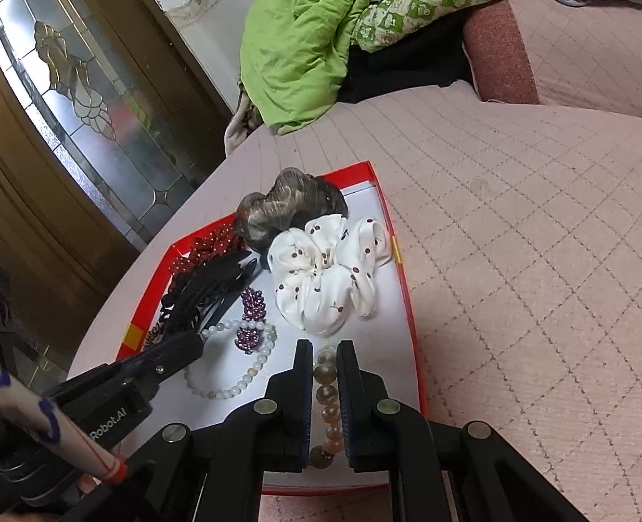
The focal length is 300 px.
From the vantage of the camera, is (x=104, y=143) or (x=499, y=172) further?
(x=104, y=143)

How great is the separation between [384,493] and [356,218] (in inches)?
8.19

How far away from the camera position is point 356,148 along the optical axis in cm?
36.9

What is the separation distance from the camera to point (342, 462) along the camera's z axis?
12.3 centimetres

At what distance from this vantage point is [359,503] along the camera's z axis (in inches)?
4.16

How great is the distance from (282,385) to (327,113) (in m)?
0.511

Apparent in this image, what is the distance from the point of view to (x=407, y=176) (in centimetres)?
28.0

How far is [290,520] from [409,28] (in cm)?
59.9

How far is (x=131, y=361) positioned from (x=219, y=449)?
4.62 inches

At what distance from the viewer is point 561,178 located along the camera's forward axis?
18.6cm

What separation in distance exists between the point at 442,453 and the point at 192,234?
0.342m

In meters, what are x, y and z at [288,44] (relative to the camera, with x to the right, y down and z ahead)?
(-0.058, -0.393, 0.426)

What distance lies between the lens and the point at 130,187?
2.491 ft

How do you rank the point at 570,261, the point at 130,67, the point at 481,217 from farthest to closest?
the point at 130,67 → the point at 481,217 → the point at 570,261

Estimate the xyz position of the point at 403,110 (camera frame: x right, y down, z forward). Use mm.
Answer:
(121, -225, 387)

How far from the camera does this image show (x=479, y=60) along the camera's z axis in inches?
13.41

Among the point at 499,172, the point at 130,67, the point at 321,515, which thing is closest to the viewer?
the point at 321,515

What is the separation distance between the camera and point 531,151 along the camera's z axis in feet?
0.746

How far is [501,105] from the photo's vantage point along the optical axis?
32.6cm

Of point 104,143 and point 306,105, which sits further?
point 104,143

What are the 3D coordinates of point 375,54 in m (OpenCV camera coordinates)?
(0.098, -0.376, 0.435)

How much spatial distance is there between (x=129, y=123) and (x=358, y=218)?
2.906 ft

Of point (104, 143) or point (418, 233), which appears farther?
point (104, 143)
